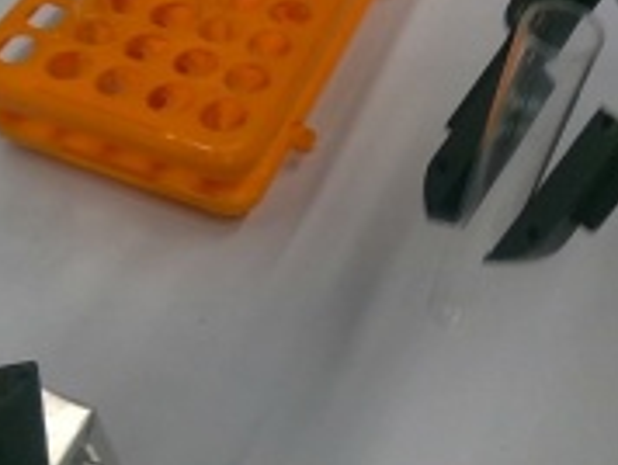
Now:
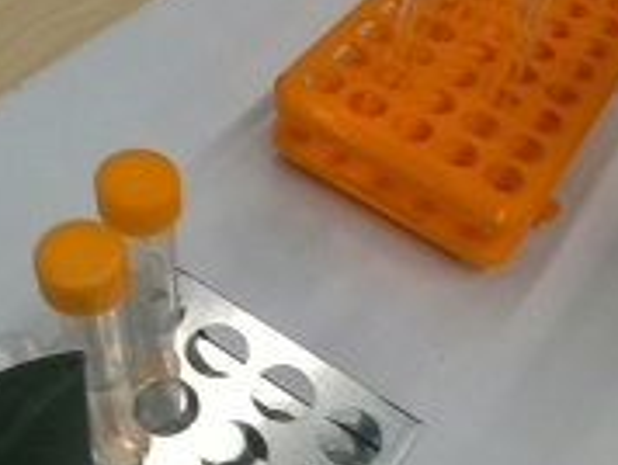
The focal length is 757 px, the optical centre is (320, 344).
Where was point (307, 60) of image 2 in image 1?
out of view
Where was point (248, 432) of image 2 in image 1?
out of view
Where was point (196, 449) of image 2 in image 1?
out of view
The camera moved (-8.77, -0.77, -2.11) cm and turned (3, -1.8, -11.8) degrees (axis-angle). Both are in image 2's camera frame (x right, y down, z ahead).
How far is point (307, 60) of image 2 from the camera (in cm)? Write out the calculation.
In image 1: out of view, so can't triangulate
Depth ≈ 33.3 cm
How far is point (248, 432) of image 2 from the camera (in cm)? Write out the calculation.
In image 1: out of view, so can't triangulate
Depth ≈ 21.1 cm
